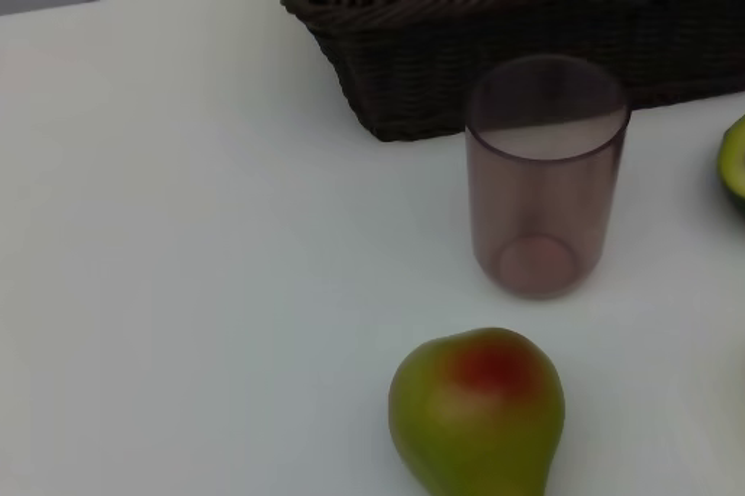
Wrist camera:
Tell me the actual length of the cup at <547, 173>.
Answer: 11.1 centimeters
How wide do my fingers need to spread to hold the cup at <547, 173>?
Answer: 6.6 centimeters
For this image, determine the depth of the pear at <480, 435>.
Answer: 33.3 centimeters
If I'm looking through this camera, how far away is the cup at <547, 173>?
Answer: 35.3 centimeters
